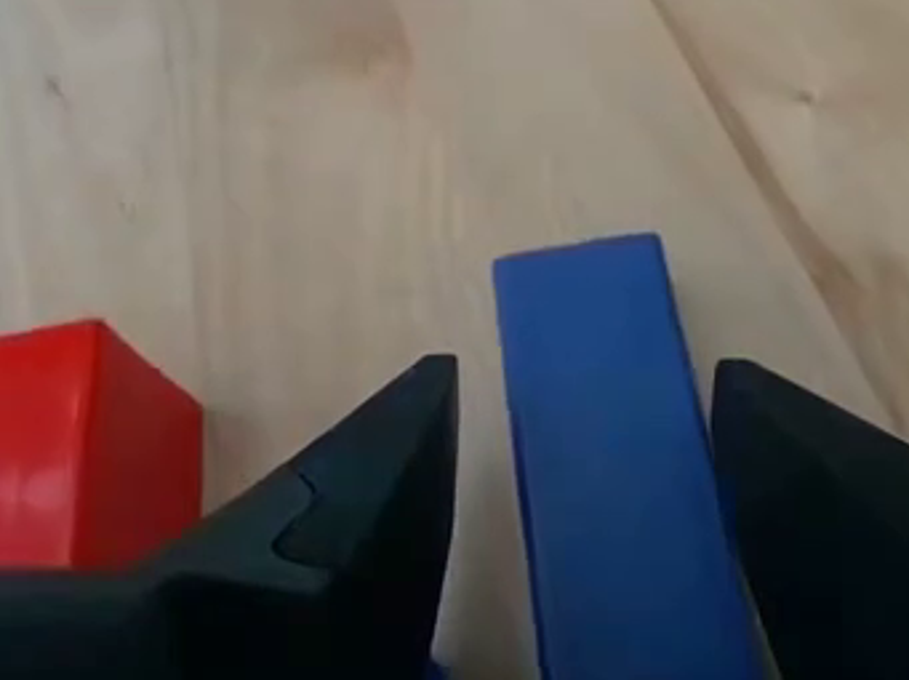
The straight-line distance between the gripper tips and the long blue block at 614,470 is 0.9 cm.
